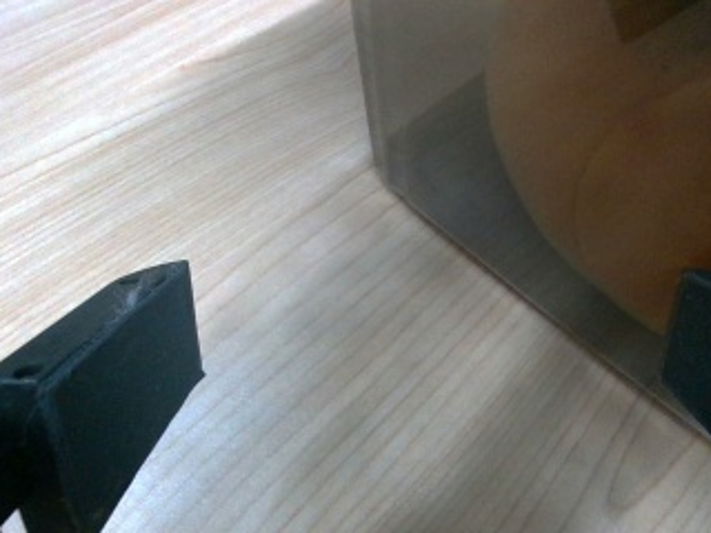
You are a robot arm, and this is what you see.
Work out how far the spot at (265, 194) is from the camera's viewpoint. about 178 mm
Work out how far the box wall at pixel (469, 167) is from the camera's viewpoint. about 133 mm
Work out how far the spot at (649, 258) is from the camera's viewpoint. about 89 mm
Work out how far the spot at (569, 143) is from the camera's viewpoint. about 102 mm
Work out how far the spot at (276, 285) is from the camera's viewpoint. about 158 mm
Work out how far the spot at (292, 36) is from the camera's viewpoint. about 226 mm
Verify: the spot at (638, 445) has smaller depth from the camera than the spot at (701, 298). no
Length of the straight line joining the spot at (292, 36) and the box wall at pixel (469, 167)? about 136 mm
